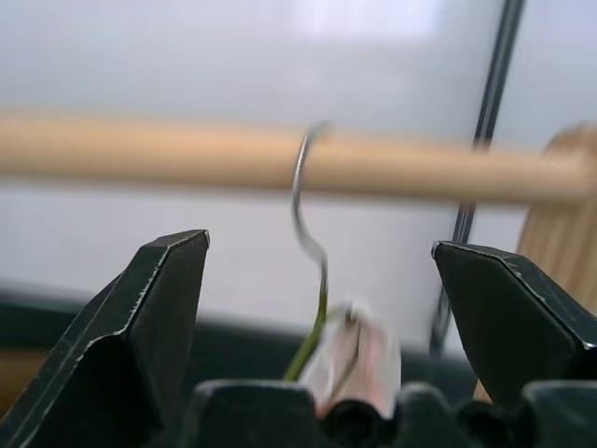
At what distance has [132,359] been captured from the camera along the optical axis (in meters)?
0.060

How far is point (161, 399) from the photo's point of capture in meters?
0.068

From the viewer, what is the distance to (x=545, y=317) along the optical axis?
6.5cm

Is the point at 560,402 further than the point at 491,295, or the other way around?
the point at 491,295

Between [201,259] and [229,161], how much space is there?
0.048 metres

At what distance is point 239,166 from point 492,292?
0.303 ft

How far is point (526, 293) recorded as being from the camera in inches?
2.72

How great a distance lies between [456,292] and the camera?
9.4 centimetres

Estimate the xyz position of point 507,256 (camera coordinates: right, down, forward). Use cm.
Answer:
(4.6, 0.7, 7.9)

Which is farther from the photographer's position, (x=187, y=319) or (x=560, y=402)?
(x=187, y=319)

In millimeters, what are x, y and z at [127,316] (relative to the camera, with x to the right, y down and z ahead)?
(-28, 15, 61)

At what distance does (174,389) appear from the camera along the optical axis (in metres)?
0.074

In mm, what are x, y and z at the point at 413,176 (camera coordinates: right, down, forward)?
(45, -18, 140)

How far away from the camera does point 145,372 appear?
0.063 meters

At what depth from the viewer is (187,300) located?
85 millimetres

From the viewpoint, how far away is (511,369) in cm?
7.2

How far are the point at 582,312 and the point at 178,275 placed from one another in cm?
7.6

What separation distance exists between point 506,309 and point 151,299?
68mm
